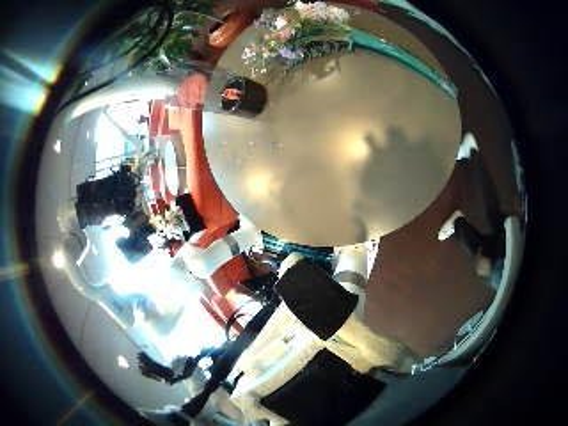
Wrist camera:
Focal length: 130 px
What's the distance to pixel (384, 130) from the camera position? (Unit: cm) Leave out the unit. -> 20.2
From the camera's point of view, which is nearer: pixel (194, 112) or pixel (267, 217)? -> pixel (267, 217)
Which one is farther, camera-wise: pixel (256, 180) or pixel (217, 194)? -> pixel (217, 194)
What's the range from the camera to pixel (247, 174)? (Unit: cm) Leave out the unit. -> 44.5
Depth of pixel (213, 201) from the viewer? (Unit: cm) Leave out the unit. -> 112.0
